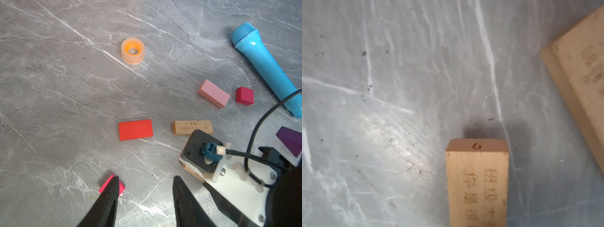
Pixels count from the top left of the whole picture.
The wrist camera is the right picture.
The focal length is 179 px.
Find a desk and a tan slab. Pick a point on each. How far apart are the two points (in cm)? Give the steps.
Desk: pixel (340, 149), depth ~ 9.2 cm
Tan slab: pixel (477, 194), depth ~ 7.5 cm
Gap in the image plane ~ 7.2 cm
Depth gap = 9.2 - 7.5 = 1.7 cm
Total distance = sqrt(gap in the image plane**2 + depth gap**2) = sqrt(7.2**2 + 1.7**2) = 7.4 cm
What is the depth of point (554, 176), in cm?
9.6
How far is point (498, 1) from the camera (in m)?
0.076
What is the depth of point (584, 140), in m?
0.091
